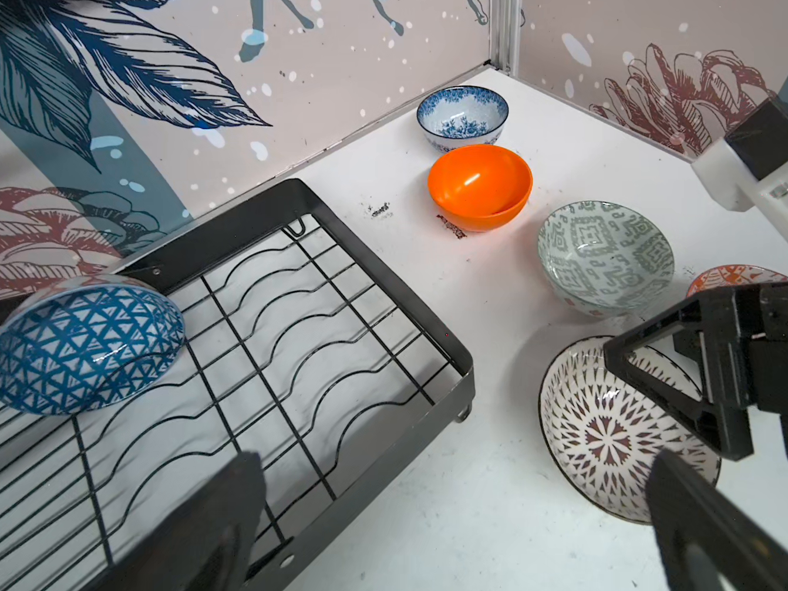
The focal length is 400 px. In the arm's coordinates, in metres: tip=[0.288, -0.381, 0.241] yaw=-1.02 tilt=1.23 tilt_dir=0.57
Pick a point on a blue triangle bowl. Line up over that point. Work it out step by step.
Blue triangle bowl: pixel (82, 345)
Going straight down, the gripper lands at: (465, 579)
Gap right in the picture ≈ -0.290 m
Gap up in the picture ≈ 0.126 m
Picture right, in the arm's axes = (cos(yaw), sin(yaw)) = (cos(-1.02), sin(-1.02)) = (0.523, -0.852)
Picture up, in the arm's axes = (-sin(yaw), cos(yaw)) = (0.852, 0.523)
Move = gap right * picture right + gap up * picture up = -0.290 * (0.523, -0.852) + 0.126 * (0.852, 0.523) = (-0.044, 0.313) m
New position = tip + move = (0.288, -0.381) + (-0.044, 0.313) = (0.244, -0.068) m
Distance to move = sqrt((-0.044)^2 + 0.313^2) = 0.316 m
Lined up already (within 0.02 m)? 0.316 >= 0.02, so no
